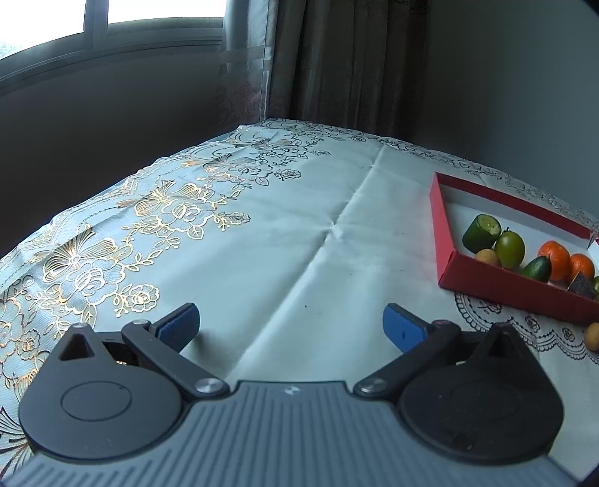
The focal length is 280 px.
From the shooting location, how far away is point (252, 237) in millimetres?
234

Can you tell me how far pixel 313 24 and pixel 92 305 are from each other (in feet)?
2.45

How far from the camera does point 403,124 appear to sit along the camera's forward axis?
3.740ft

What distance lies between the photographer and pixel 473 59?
81.5 centimetres

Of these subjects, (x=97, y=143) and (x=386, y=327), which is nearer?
(x=386, y=327)

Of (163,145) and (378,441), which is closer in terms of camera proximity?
(378,441)

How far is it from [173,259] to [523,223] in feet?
1.39

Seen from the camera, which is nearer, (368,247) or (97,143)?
(368,247)

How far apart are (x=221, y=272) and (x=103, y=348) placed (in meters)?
0.13

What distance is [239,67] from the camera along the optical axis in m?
0.63

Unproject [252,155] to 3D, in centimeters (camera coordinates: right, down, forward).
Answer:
(-5.9, -12.3, 40.3)

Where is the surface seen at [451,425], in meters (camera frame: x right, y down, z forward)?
(0.033, 0.039, 0.041)

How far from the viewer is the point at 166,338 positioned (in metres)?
0.10

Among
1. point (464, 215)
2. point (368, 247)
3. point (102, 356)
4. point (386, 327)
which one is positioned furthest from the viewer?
point (464, 215)

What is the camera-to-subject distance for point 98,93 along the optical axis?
50.7 cm

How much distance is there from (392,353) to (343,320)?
0.04 meters

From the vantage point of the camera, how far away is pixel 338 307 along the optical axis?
0.579 feet

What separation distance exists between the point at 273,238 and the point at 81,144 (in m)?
0.65

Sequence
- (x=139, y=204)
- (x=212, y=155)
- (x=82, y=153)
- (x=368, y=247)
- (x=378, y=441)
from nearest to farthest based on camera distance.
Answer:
1. (x=378, y=441)
2. (x=368, y=247)
3. (x=139, y=204)
4. (x=212, y=155)
5. (x=82, y=153)

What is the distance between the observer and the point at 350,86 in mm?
773

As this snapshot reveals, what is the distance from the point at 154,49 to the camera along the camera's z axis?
54.1cm

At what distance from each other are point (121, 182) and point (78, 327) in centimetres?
30.3

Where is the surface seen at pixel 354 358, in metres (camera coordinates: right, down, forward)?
(0.035, 0.068, 0.145)
